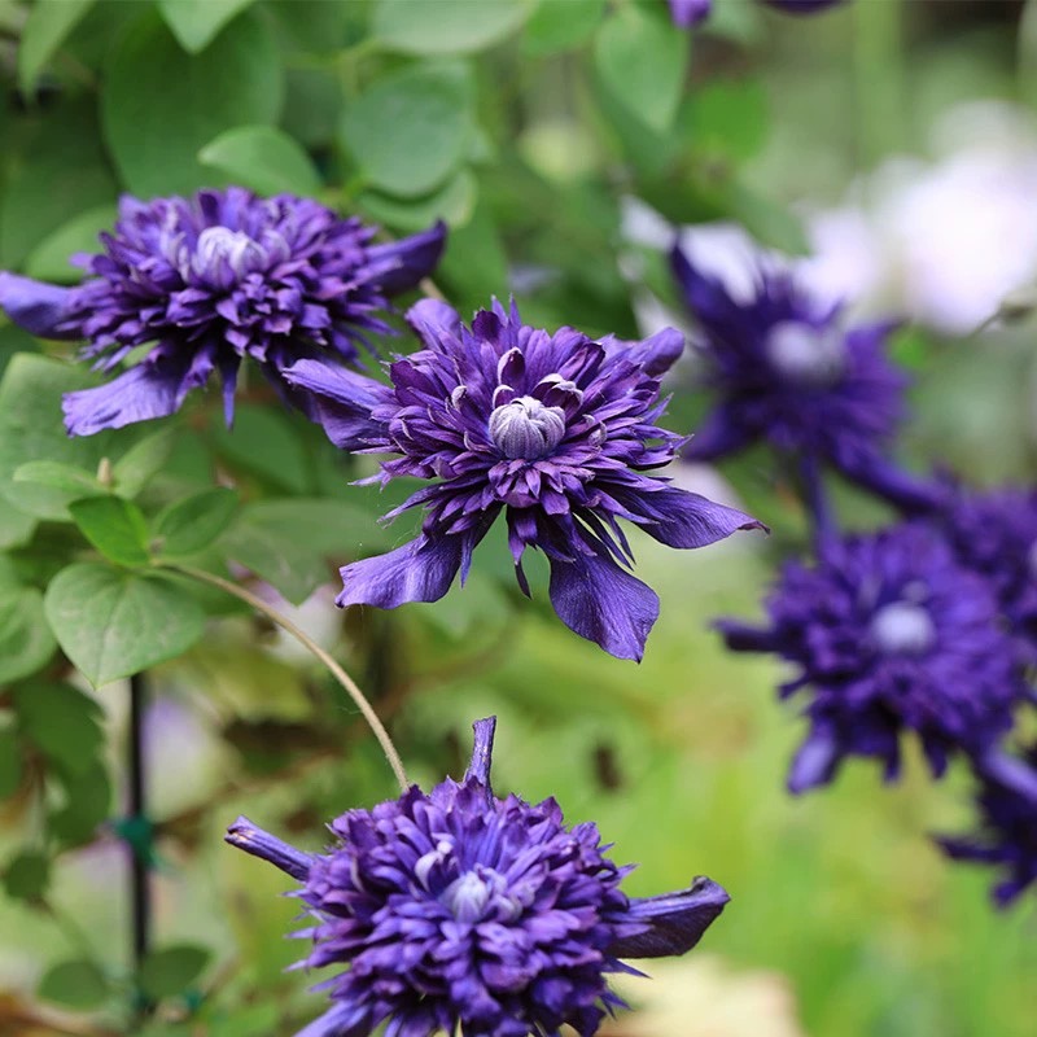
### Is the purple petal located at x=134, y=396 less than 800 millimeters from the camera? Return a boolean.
True

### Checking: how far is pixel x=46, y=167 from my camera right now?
550 millimeters.

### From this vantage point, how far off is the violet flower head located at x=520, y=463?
392 millimeters.

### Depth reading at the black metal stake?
576 millimeters.

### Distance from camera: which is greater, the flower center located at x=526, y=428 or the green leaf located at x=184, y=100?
The green leaf.

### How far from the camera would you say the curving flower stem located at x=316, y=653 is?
427 millimeters.

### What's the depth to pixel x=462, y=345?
409 millimeters.

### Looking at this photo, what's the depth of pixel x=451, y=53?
547 millimeters.

